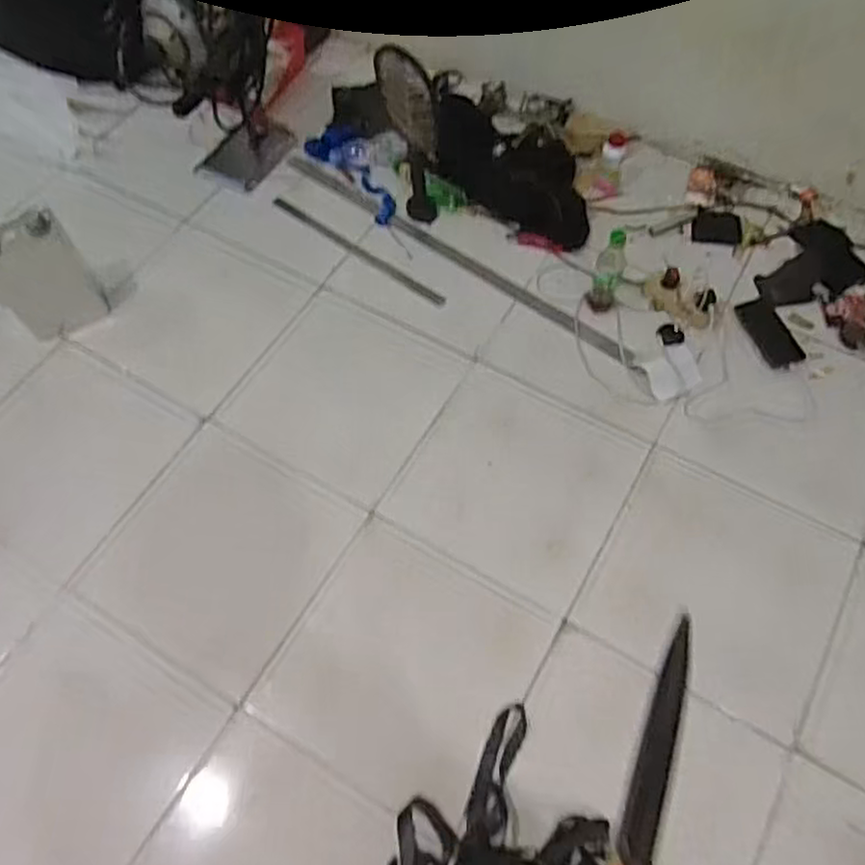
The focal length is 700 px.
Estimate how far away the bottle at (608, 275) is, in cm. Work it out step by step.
Opposite edges: (623, 229), (595, 313)
Physical span ≈ 17.9 cm
Span in pixels = √((623 − 595)² + (313 − 229)²) = 89 px
Depth = focal length × physical span / span in pixels = 700 × 17.9 / 89 = 140.8 cm
